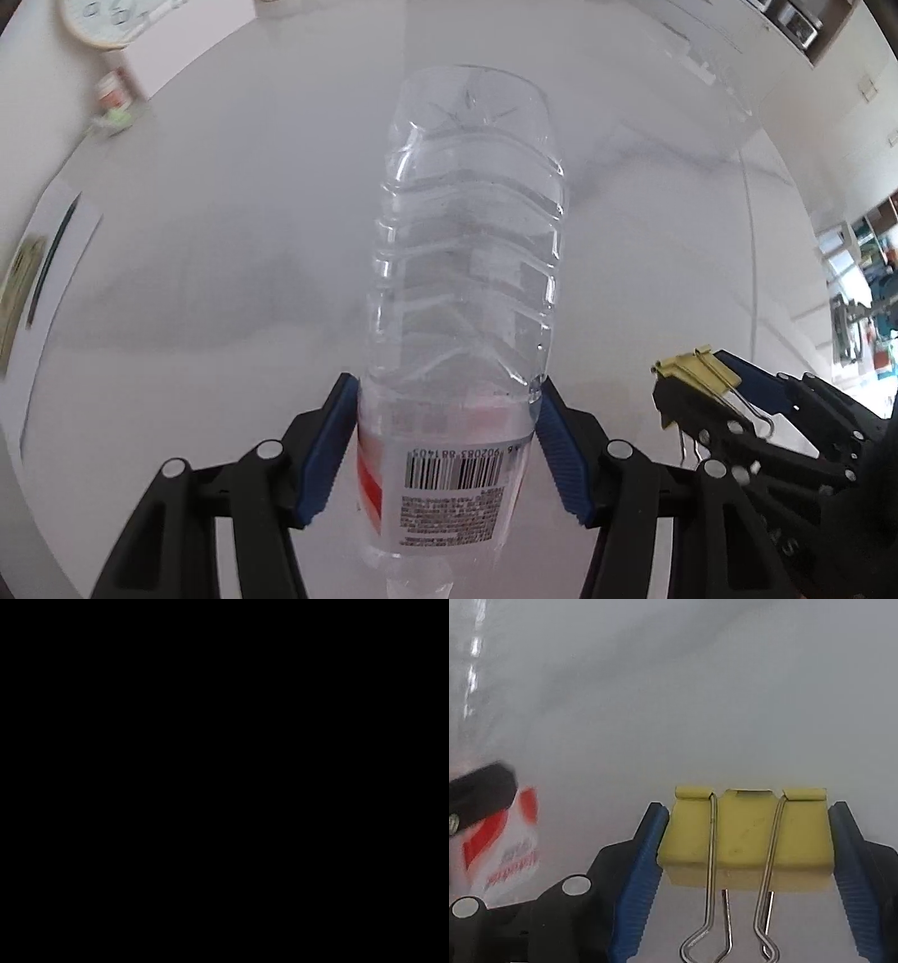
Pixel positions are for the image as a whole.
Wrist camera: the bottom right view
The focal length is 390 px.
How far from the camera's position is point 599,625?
8.51 inches

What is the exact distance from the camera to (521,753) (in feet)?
0.711

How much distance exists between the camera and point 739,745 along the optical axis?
0.170 meters

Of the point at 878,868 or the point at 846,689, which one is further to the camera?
the point at 846,689

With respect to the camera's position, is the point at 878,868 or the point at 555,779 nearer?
the point at 878,868

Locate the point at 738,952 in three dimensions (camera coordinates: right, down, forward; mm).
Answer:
(24, 74, 152)

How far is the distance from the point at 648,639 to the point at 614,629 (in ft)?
0.085

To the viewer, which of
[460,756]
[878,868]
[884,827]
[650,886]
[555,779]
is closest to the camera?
[878,868]

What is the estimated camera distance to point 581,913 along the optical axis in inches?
3.04

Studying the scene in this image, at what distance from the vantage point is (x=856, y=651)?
0.158 metres

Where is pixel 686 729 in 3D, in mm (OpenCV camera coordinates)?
(6, -24, 181)

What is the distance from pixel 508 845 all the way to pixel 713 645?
14.2 centimetres

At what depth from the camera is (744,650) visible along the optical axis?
0.585 feet

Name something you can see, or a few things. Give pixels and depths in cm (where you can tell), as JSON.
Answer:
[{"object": "clear plastic bottle", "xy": [461, 654]}, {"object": "yellow binder clip", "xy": [746, 838], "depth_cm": 11.1}]

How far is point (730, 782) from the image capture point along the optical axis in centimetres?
16.8

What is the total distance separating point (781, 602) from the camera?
0.177m

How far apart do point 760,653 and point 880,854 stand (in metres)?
0.121

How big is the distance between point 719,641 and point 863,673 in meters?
0.074
